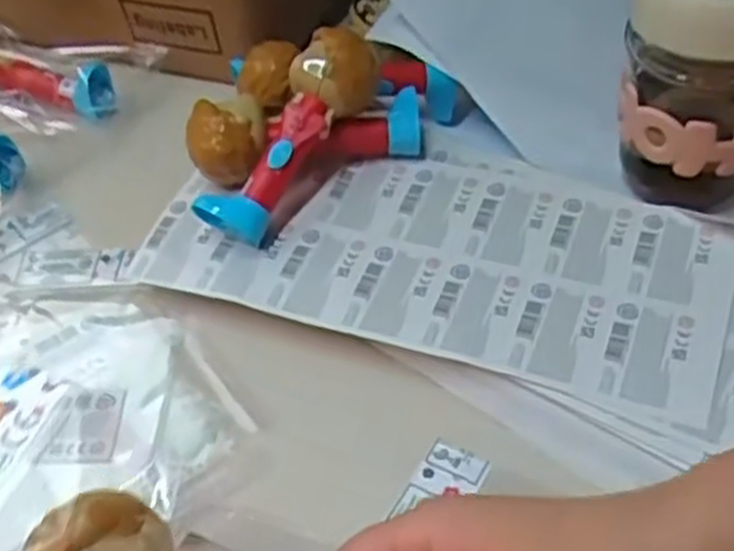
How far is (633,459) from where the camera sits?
357mm

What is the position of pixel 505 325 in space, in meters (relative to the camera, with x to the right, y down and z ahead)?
(0.063, 0.023, 0.398)

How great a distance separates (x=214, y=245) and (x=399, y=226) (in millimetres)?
96

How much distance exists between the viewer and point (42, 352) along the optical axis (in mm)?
440

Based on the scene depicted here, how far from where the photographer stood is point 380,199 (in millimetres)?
461

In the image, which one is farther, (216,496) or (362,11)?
(362,11)

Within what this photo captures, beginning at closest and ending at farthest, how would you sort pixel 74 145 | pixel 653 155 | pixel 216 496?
pixel 216 496 → pixel 653 155 → pixel 74 145

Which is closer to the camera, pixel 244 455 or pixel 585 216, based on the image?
pixel 244 455

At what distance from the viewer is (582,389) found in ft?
1.216

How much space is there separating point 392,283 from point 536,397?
9.2 centimetres

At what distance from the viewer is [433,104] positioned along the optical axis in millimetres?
521

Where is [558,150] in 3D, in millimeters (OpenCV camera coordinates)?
(105, -68, 483)

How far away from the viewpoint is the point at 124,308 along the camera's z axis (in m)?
0.456

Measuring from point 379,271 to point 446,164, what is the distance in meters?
0.080

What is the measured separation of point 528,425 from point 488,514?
3.57 inches

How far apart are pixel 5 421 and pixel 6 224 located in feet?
0.800

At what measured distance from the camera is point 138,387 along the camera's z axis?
1.372 ft

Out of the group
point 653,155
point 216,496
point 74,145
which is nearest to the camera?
point 216,496

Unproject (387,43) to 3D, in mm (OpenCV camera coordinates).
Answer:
(12, -135, 517)

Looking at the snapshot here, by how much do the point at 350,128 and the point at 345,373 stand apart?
0.448 ft

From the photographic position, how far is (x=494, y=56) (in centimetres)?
50.7

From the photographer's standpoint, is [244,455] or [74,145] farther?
[74,145]

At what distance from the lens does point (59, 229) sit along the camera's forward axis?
0.496m
